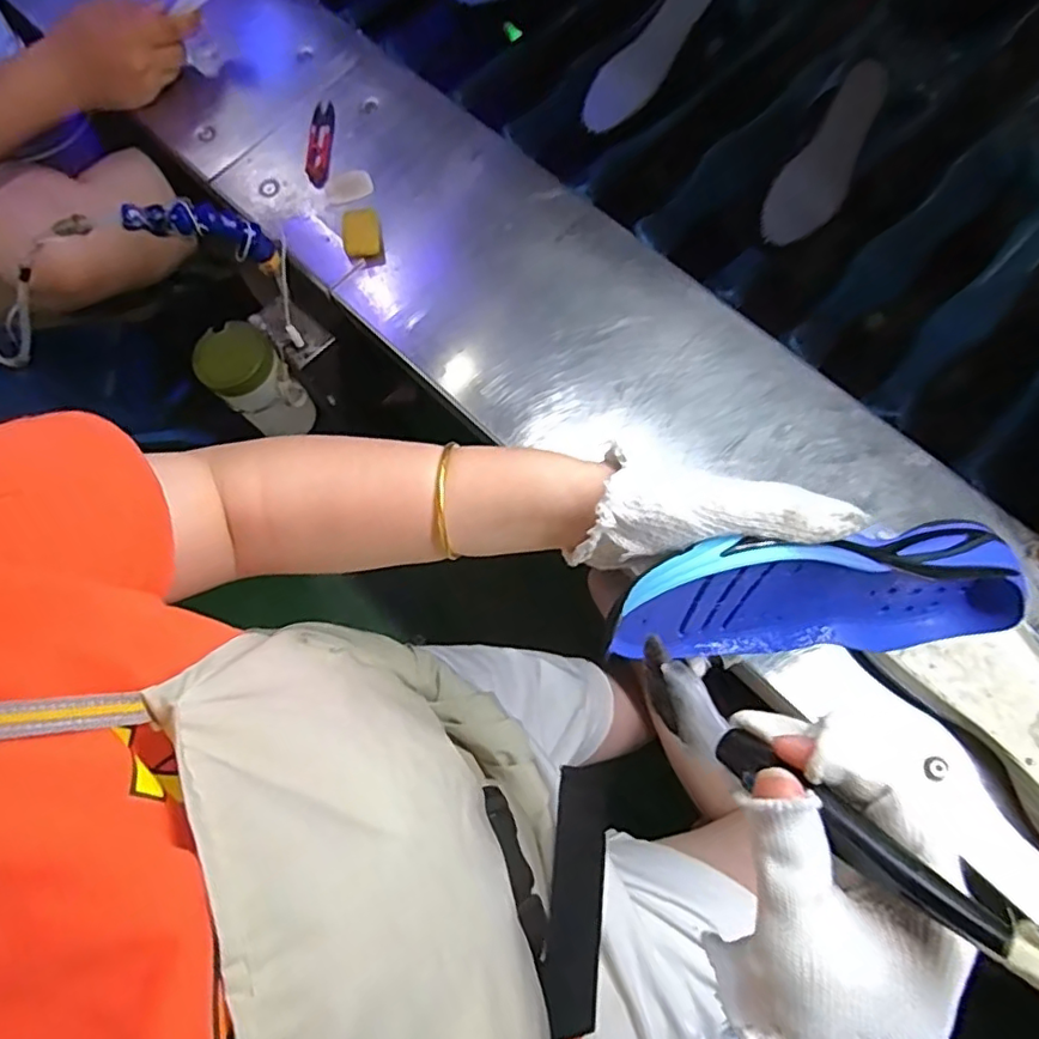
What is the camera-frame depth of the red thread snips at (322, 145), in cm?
68.1
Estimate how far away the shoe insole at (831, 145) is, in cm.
63.9
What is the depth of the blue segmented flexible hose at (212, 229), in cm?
59.2
